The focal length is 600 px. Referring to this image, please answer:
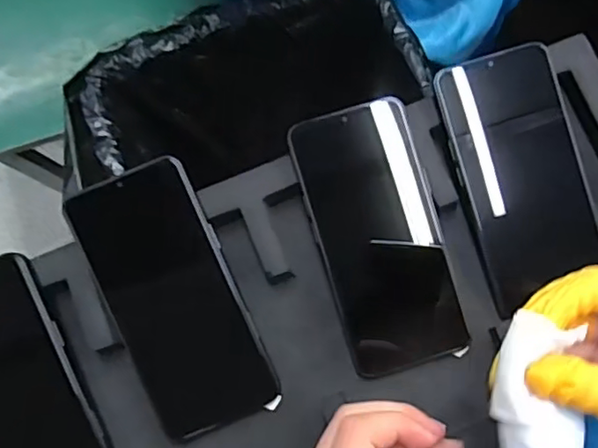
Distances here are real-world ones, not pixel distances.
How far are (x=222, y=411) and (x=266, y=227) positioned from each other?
11.9cm

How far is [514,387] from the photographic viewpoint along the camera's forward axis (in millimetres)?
229

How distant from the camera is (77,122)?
23.93 inches

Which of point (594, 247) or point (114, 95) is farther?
point (114, 95)

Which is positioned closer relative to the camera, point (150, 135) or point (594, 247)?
point (594, 247)

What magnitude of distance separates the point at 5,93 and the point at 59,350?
0.47 m

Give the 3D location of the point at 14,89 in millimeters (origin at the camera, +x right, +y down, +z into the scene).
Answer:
(-321, -152, 765)

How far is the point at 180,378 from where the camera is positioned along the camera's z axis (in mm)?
386

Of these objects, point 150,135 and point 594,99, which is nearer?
point 594,99

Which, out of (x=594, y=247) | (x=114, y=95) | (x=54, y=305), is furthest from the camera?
(x=114, y=95)

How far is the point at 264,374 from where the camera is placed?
14.91 inches

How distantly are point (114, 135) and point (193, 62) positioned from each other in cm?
10.8

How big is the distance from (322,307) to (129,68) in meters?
0.35

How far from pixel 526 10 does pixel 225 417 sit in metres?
0.90

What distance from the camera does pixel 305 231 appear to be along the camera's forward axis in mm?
399

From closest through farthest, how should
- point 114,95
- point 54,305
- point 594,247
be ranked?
1. point 594,247
2. point 54,305
3. point 114,95

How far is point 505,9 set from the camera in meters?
0.74

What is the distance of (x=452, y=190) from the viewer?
0.38m

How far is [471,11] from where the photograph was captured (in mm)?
676

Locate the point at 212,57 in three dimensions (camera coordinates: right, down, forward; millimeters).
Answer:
(-83, -167, 643)

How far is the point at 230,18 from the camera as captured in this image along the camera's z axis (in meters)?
0.61

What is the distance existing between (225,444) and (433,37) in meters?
0.51

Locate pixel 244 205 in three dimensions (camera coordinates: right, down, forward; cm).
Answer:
(-3.2, -1.1, 39.1)
